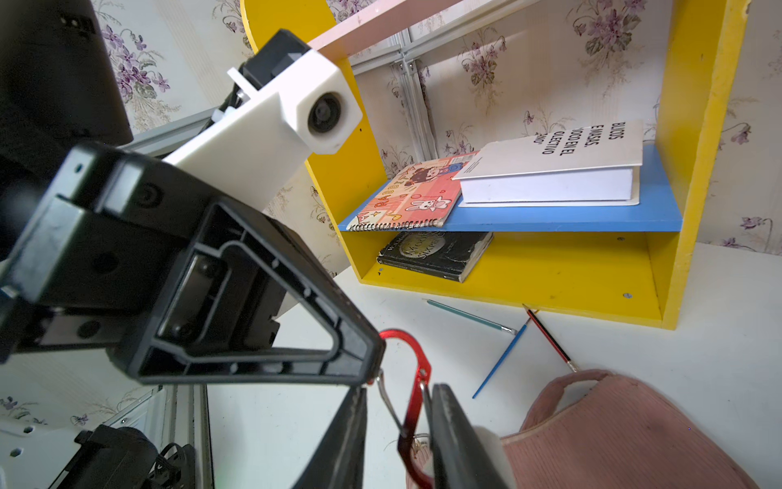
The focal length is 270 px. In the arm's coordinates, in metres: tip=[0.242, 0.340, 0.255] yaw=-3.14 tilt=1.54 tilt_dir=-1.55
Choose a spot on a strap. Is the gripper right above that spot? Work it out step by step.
Strap: at (589, 374)
Spot straight below the gripper: (395, 399)
Gap right in the picture ≈ 0.146 m
Gap up in the picture ≈ 0.141 m
Picture right, in the arm's axes = (cos(yaw), sin(yaw)) = (cos(-3.14), sin(-3.14)) = (-1.000, -0.002)
Picture up, in the arm's axes = (-sin(yaw), cos(yaw)) = (0.002, -1.000)
Move = gap right × picture right + gap up × picture up = 0.146 × (-1.000, -0.002) + 0.141 × (0.002, -1.000) = (-0.146, -0.141) m
Target = tip + move = (0.242, 0.340) + (-0.146, -0.141) = (0.096, 0.199) m
Distance to move = √((-0.146)² + (-0.141)²) = 0.203 m
Lined up (within 0.02 m)? 0.203 ≥ 0.02, so no
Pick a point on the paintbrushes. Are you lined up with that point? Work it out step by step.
Paintbrushes: at (501, 359)
Spot straight below the gripper: (395, 399)
Gap right in the picture ≈ 0.066 m
Gap up in the picture ≈ 0.192 m
Picture right, in the arm's axes = (cos(yaw), sin(yaw)) = (cos(-3.14), sin(-3.14)) = (-1.000, -0.002)
Picture up, in the arm's axes = (-sin(yaw), cos(yaw)) = (0.002, -1.000)
Move = gap right × picture right + gap up × picture up = 0.066 × (-1.000, -0.002) + 0.192 × (0.002, -1.000) = (-0.066, -0.192) m
Target = tip + move = (0.242, 0.340) + (-0.066, -0.192) = (0.176, 0.148) m
Distance to move = √((-0.066)² + (-0.192)²) = 0.203 m
Lined up (within 0.02 m)? 0.203 ≥ 0.02, so no
